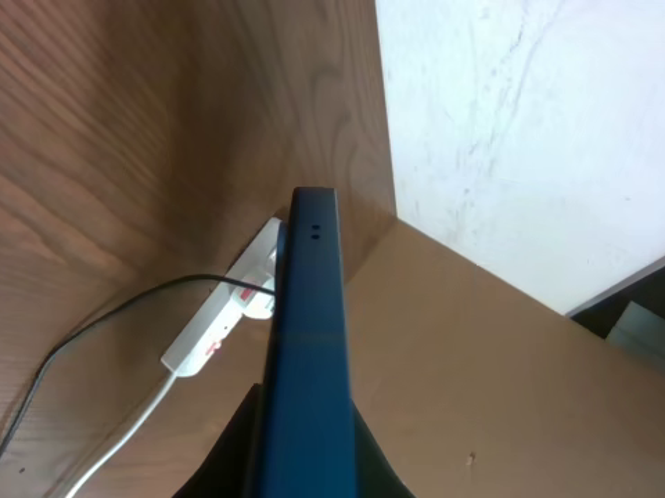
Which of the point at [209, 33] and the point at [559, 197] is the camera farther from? point at [559, 197]
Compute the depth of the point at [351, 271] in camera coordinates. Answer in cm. 90.1
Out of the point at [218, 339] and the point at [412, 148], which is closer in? point at [218, 339]
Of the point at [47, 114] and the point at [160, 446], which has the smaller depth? point at [47, 114]
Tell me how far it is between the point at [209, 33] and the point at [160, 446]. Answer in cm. 56.2
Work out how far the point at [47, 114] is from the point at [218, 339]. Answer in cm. 34.0
